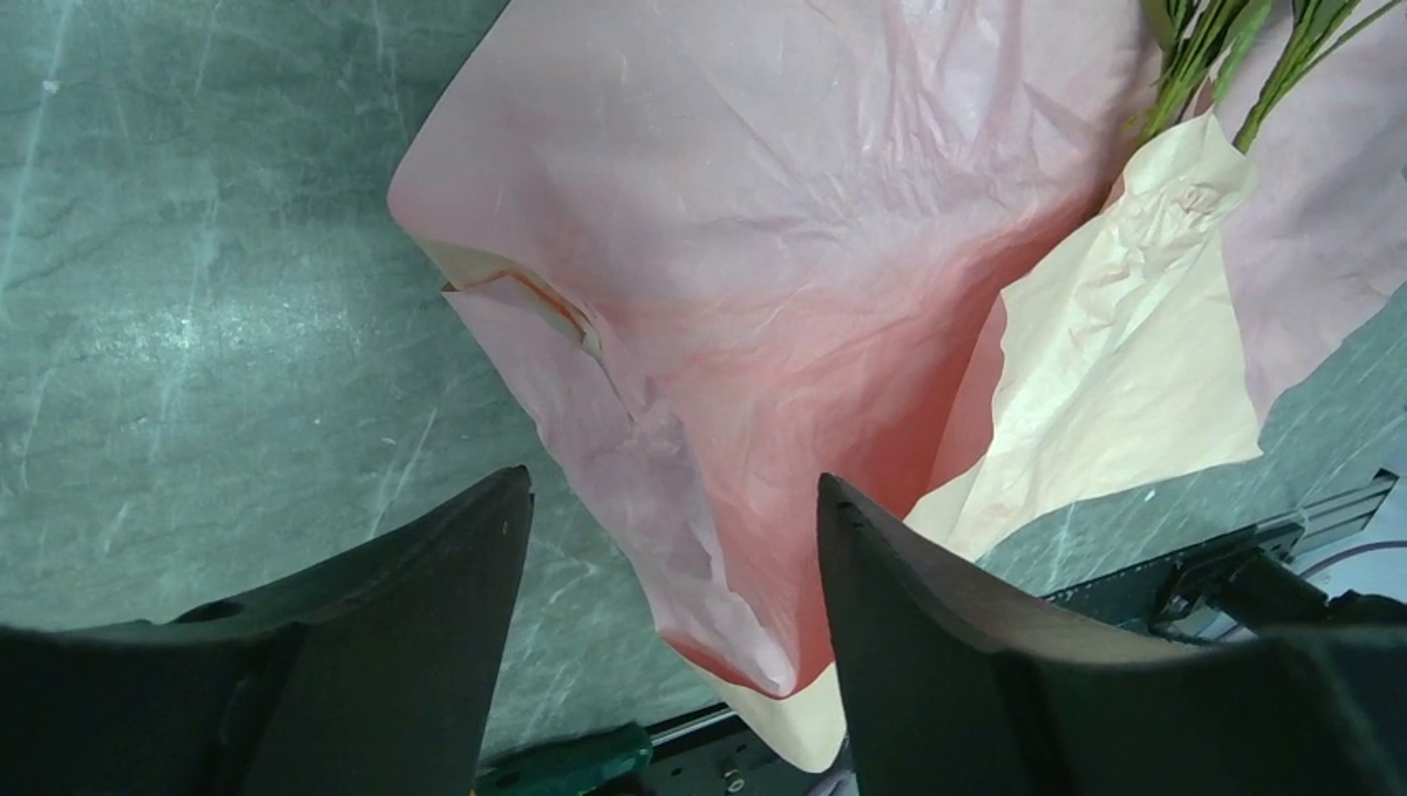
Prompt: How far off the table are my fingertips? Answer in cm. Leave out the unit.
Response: 10.6

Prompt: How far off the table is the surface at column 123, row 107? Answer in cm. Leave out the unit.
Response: 0.0

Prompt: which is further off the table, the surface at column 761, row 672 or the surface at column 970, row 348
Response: surface at column 761, row 672

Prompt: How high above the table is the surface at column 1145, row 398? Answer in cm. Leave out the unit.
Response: 1.7

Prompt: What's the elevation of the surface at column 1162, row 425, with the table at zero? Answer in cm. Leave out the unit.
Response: 1.9

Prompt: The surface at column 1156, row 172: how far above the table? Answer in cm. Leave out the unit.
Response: 3.0

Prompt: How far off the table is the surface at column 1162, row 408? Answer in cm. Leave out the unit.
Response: 1.9

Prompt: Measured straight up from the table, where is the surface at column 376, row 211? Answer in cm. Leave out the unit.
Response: 0.0

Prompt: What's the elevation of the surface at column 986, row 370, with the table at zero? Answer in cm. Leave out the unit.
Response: 3.8

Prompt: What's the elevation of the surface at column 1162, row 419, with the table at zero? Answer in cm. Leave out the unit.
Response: 1.9

